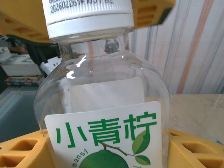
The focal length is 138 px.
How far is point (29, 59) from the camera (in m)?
0.864
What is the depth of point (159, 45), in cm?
67.8
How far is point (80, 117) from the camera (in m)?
0.057
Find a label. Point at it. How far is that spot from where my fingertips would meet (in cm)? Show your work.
Where the fingertips would meet: at (112, 132), depth ≈ 9.4 cm
Label: at (108, 140), depth ≈ 5.8 cm
Ahead = object depth − fingertip depth = 5.8 − 9.4 = -3.6 cm
Right of the fingertips ≈ -0.2 cm
Down from the fingertips ≈ -1.0 cm
Distance = √(ahead² + right² + down²) = √((-3.6)² + (-0.2)² + (-1.0)²) = 3.7 cm
